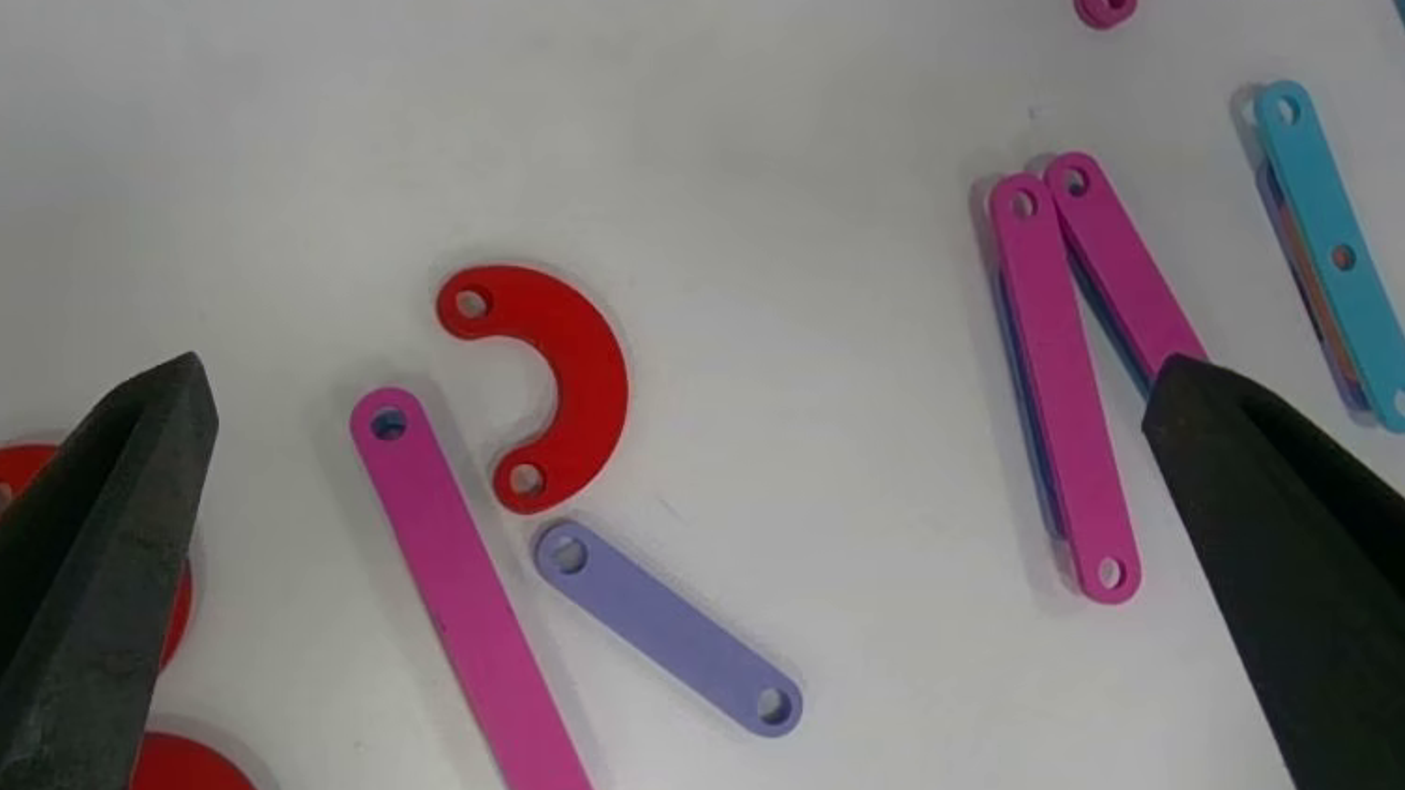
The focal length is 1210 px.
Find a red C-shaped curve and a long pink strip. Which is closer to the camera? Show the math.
Red C-shaped curve: at (188, 789), depth: about 30.2 cm
Long pink strip: at (1044, 311), depth: about 35.8 cm
Depths: 30.2 < 35.8
Closer to the camera: red C-shaped curve
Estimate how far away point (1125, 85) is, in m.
0.384
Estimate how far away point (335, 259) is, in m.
0.329
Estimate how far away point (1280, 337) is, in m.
0.385
